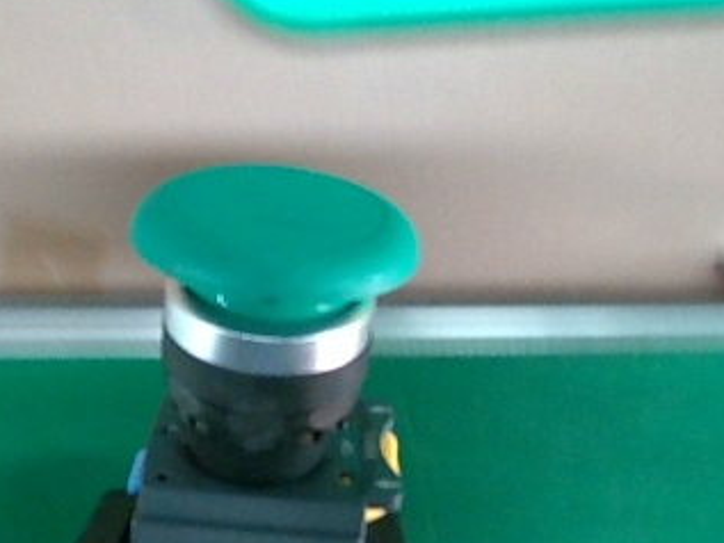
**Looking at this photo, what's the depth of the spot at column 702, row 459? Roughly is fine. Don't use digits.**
Twenty centimetres.

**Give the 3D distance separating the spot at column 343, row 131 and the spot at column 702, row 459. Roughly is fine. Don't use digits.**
Twelve centimetres.

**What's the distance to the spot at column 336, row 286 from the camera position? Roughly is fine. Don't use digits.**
Twelve centimetres.

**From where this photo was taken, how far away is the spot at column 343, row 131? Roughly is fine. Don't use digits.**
Twenty-four centimetres.

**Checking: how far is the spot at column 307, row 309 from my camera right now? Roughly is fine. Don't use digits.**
Twelve centimetres.

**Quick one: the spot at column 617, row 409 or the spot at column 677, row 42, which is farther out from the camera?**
The spot at column 677, row 42.

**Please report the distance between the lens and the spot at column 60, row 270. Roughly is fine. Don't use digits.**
Twenty-five centimetres.

